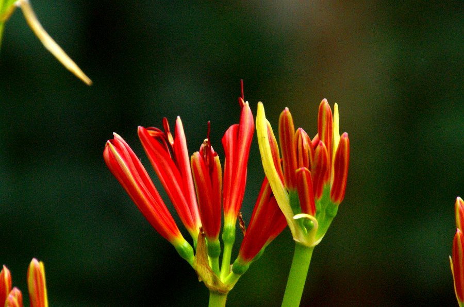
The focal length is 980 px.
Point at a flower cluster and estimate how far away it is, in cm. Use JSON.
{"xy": [199, 195], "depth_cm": 32.8}
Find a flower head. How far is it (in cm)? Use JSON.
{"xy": [305, 171], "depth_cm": 31.2}
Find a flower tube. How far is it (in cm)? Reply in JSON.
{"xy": [143, 193], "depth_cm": 33.0}
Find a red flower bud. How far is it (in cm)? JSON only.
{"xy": [236, 161], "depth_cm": 33.9}
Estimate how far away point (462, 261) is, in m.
0.309
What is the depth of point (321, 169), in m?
0.319
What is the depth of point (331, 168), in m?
0.325
